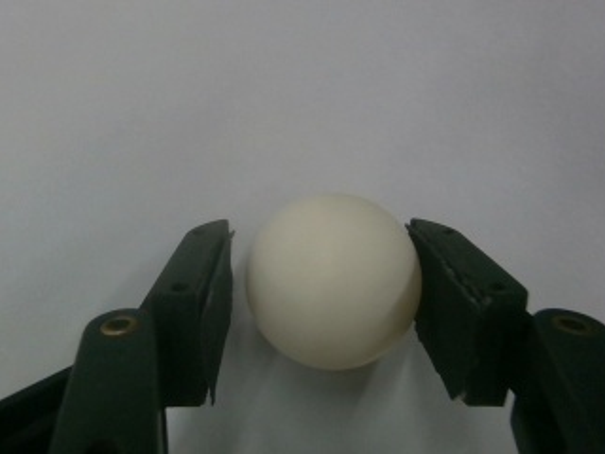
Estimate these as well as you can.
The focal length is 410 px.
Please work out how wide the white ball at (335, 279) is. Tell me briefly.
To grasp the white ball at (335, 279), the gripper must open about 3.4cm.
